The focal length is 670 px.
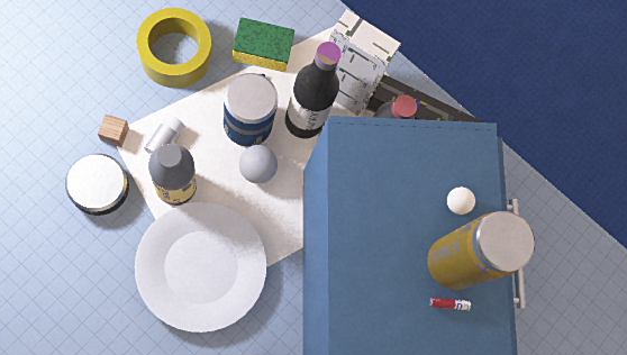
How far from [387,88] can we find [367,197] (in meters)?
0.29

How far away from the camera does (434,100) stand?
1.02 meters

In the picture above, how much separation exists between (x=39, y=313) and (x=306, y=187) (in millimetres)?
410

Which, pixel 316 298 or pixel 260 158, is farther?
pixel 260 158

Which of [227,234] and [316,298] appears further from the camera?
[227,234]

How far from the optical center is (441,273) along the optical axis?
727mm

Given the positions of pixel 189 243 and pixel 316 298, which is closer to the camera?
pixel 316 298

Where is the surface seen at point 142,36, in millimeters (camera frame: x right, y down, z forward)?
(-251, -207, 979)

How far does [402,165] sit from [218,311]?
33.8 centimetres

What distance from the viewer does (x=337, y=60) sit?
2.656 ft

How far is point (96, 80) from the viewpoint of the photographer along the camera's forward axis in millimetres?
1001

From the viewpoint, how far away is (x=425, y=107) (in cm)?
101.3

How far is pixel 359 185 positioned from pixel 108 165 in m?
0.38

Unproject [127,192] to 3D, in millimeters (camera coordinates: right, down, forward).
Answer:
(-267, 22, 952)

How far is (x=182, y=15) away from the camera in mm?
997

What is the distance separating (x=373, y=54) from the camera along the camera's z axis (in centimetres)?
87.0

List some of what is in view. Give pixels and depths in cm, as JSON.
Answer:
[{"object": "can", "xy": [97, 184], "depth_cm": 92.5}]

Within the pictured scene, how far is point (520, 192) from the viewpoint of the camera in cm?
105.0
